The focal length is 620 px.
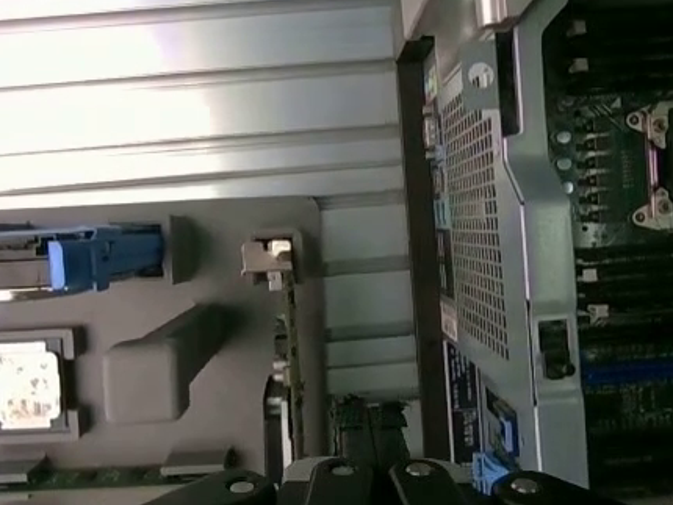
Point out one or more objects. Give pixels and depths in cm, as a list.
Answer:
- gpu [285,357]: 30.0 cm
- case wall [484,171]: 24.2 cm

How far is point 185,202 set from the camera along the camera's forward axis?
1.197 ft

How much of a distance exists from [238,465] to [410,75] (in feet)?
0.823

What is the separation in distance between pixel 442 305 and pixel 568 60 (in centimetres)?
15.7

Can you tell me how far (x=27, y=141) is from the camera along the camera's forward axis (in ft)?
1.202

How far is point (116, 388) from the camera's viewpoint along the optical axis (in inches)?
8.89

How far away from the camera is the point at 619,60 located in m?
0.347

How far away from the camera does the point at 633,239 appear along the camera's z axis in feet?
1.161

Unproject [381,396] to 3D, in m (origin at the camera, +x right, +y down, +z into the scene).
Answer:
(0.027, 0.087, 0.377)

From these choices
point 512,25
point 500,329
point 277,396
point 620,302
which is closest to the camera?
point 512,25

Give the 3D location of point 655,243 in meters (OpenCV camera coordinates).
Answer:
(0.184, -0.005, 0.354)

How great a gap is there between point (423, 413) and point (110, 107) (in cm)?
26.0

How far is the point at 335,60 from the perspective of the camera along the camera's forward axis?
366 mm

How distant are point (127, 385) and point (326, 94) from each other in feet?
0.699

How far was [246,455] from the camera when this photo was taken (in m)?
0.371

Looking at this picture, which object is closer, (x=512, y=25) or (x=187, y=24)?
(x=512, y=25)

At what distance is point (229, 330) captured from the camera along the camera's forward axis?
36.8 cm

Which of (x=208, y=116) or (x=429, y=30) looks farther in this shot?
(x=208, y=116)
